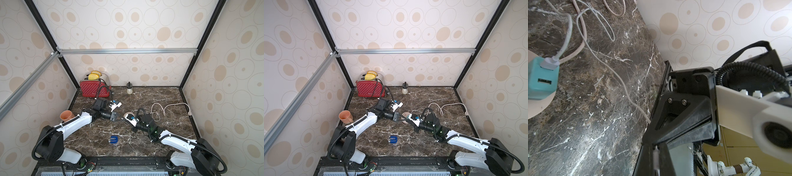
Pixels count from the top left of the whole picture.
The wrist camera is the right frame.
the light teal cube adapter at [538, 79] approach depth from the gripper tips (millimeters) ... 55
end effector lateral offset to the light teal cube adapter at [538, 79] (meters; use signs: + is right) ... -0.136
